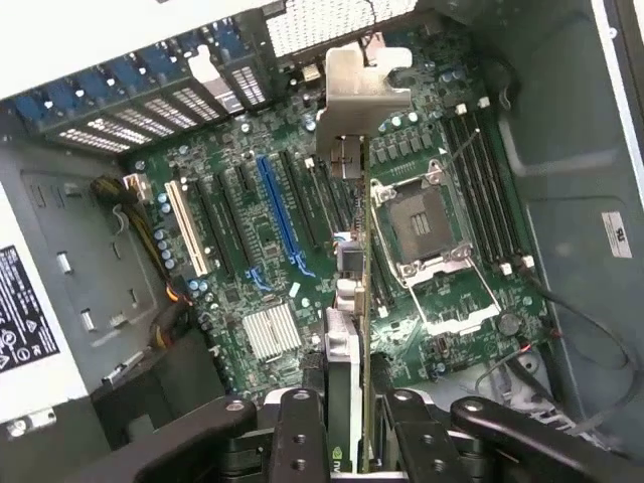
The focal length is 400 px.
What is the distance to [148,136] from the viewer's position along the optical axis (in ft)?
1.062

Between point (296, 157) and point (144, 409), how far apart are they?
0.747 feet

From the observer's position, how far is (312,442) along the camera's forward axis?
0.270ft

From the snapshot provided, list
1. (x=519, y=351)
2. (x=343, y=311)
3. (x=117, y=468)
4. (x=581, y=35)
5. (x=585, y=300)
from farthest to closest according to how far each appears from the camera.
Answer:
(x=519, y=351)
(x=585, y=300)
(x=581, y=35)
(x=343, y=311)
(x=117, y=468)

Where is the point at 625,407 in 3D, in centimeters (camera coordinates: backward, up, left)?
(-29.1, -12.0, -22.6)

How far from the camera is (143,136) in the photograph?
0.320m

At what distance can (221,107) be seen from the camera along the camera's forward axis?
1.043ft

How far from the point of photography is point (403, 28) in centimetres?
32.7

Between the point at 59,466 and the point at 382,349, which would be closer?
the point at 59,466

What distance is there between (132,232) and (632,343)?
388 millimetres

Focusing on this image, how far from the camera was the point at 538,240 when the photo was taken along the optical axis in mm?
348

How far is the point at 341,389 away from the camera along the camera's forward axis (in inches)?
5.07

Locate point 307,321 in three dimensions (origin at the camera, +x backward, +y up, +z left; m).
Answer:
(-0.367, -0.069, 0.013)

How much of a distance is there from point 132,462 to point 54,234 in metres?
0.214

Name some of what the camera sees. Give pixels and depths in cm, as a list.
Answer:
- gpu (347, 352): 13.3 cm
- empty processor socket (422, 226): 35.7 cm

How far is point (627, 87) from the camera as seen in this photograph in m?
0.202

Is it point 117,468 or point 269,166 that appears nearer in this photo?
point 117,468

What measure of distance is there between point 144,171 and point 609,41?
34.5 centimetres
